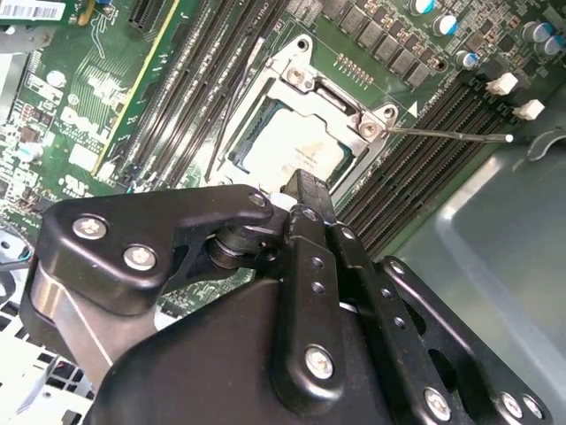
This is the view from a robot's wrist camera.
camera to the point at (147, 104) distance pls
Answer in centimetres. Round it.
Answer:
Approximately 18 cm
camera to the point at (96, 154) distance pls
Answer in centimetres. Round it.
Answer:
Approximately 20 cm
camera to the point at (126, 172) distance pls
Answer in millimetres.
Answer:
Approximately 190 mm
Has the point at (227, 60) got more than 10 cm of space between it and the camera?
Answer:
Yes
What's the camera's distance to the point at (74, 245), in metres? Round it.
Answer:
Approximately 0.06 m
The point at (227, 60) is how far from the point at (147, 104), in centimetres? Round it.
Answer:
Approximately 5 cm
